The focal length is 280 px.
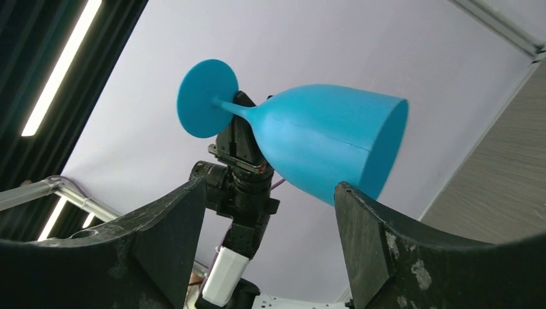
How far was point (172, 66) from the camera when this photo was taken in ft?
2.45

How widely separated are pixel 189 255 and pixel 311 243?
2.506 feet

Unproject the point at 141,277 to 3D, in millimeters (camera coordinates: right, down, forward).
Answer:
(-38, 35, 78)

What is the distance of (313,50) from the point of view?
2.449 ft

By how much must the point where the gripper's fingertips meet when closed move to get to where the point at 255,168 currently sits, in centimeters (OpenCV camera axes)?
(-1.9, -0.1, 17.4)

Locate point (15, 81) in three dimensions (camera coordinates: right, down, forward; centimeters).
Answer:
(-159.1, -45.5, 169.7)

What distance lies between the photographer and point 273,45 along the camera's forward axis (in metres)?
0.74

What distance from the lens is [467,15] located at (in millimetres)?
733

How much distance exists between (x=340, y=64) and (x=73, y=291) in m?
0.78

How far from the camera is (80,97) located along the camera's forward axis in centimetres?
223.9

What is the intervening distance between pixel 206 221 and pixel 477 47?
90.3 cm

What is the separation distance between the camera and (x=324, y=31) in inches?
29.08

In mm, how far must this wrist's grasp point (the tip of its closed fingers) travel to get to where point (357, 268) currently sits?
61

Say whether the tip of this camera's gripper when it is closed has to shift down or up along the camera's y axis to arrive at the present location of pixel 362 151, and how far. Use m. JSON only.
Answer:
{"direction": "up", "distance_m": 0.019}

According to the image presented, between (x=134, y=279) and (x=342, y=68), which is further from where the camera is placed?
(x=342, y=68)

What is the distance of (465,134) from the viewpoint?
30.98 inches

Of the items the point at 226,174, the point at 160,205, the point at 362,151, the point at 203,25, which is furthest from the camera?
the point at 203,25

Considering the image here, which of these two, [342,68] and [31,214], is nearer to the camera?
[342,68]

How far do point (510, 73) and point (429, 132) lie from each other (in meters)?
0.27

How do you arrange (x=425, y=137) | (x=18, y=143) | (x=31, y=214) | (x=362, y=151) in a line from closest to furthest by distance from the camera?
(x=362, y=151), (x=425, y=137), (x=18, y=143), (x=31, y=214)

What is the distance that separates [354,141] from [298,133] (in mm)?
35

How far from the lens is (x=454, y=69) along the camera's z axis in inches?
29.80

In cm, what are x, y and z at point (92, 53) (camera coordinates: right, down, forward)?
(-136.7, -76.3, 206.8)

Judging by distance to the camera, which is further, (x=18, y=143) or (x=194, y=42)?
(x=18, y=143)

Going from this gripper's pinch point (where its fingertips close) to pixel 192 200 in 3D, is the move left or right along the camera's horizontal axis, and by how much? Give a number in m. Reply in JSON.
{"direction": "left", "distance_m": 0.034}

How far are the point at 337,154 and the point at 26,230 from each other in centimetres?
334.6

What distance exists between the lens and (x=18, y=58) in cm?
162.6
